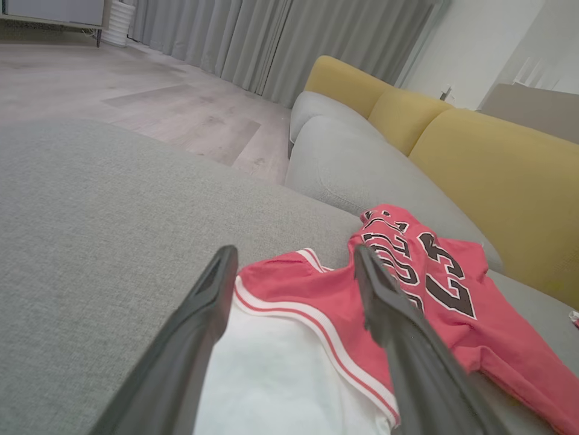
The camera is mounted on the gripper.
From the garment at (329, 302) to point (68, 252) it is 190 millimetres.
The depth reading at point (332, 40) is 3288 millimetres.
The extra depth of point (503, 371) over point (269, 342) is 36 millimetres.
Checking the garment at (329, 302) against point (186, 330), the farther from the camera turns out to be the garment at (329, 302).
